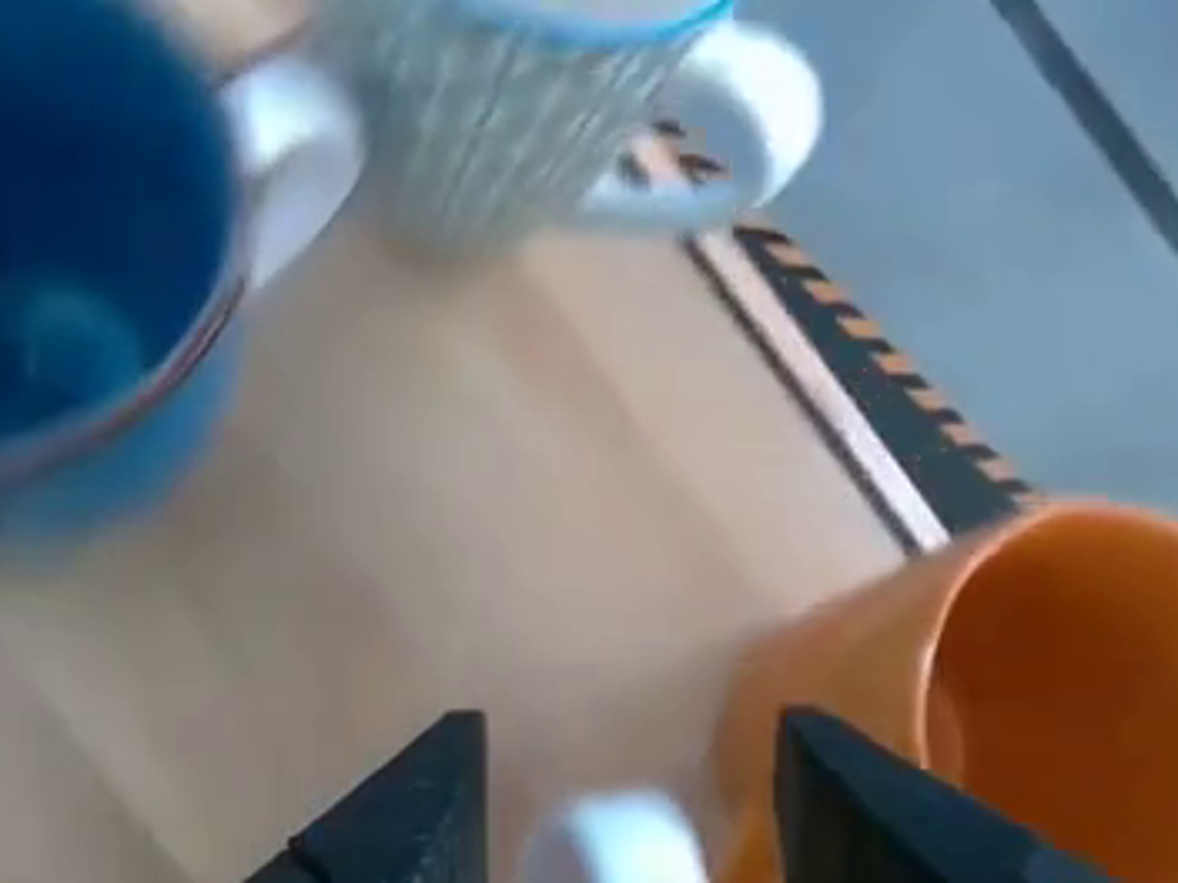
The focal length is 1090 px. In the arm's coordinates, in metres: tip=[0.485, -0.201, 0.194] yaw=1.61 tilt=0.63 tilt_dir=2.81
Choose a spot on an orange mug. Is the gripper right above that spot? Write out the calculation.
Orange mug: pixel (1059, 663)
Spot straight below the gripper: (419, 790)
Error right in the image ≈ 0.131 m
Error up in the image ≈ 0.026 m
Image right, in the arm's axes = (cos(yaw), sin(yaw)) = (cos(1.61), sin(1.61)) = (-0.039, 0.999)
Image up, in the arm's axes = (-sin(yaw), cos(yaw)) = (-0.999, -0.039)
Move = error right × image right + error up × image up = 0.131 × (-0.039, 0.999) + 0.026 × (-0.999, -0.039) = (-0.031, 0.130) m
Goal = tip + move = (0.485, -0.201) + (-0.031, 0.130) = (0.454, -0.071) m
Distance to move = √((-0.031)² + 0.130²) = 0.134 m
Lined up (within 0.02 m)? 0.134 ≥ 0.02, so no
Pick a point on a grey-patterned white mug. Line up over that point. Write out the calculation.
Grey-patterned white mug: pixel (513, 65)
Spot straight below the gripper: (419, 790)
Error right in the image ≈ -0.001 m
Error up in the image ≈ 0.119 m
Image right, in the arm's axes = (cos(yaw), sin(yaw)) = (cos(1.61), sin(1.61)) = (-0.039, 0.999)
Image up, in the arm's axes = (-sin(yaw), cos(yaw)) = (-0.999, -0.039)
Move = error right × image right + error up × image up = -0.001 × (-0.039, 0.999) + 0.119 × (-0.999, -0.039) = (-0.119, -0.006) m
Goal = tip + move = (0.485, -0.201) + (-0.119, -0.006) = (0.366, -0.207) m
Distance to move = √((-0.119)² + (-0.006)²) = 0.119 m
Lined up already (within 0.02 m)? 0.119 ≥ 0.02, so no
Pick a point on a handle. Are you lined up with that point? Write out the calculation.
Handle: pixel (292, 115)
Spot straight below the gripper: (419, 790)
Error right in the image ≈ -0.038 m
Error up in the image ≈ 0.113 m
Image right, in the arm's axes = (cos(yaw), sin(yaw)) = (cos(1.61), sin(1.61)) = (-0.039, 0.999)
Image up, in the arm's axes = (-sin(yaw), cos(yaw)) = (-0.999, -0.039)
Move = error right × image right + error up × image up = -0.038 × (-0.039, 0.999) + 0.113 × (-0.999, -0.039) = (-0.111, -0.042) m
Goal = tip + move = (0.485, -0.201) + (-0.111, -0.042) = (0.374, -0.243) m
Distance to move = √((-0.111)² + (-0.042)²) = 0.119 m
Lined up (within 0.02 m)? 0.119 ≥ 0.02, so no
